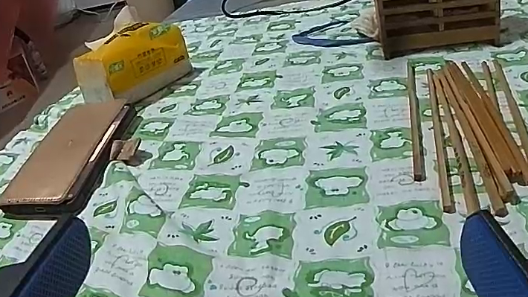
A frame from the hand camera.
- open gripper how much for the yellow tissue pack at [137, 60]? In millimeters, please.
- 87 mm.
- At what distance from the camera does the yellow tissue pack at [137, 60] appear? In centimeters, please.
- 50.0 cm.
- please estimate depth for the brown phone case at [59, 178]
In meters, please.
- 0.349 m.
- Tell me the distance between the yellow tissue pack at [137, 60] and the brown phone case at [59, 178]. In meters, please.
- 0.186 m.
